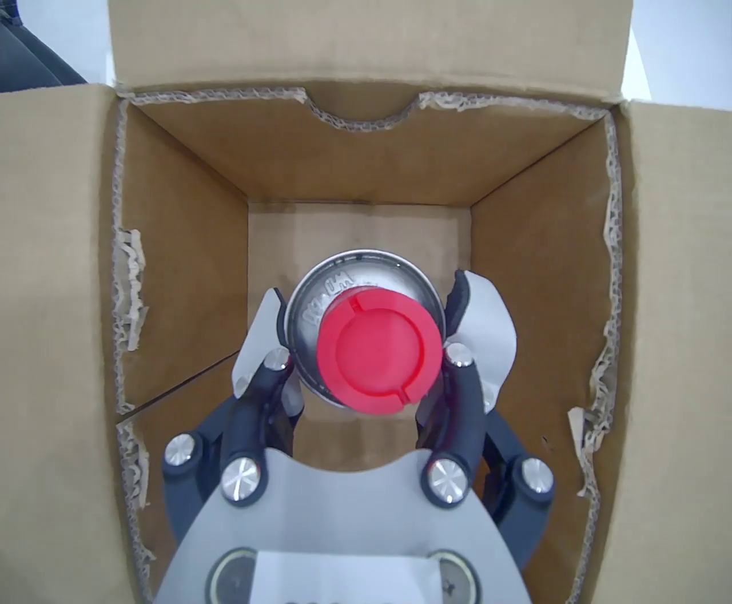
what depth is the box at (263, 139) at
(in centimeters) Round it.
15
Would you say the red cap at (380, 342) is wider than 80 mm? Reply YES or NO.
NO.
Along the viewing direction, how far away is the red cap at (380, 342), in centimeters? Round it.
7
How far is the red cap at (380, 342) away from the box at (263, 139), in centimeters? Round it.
14
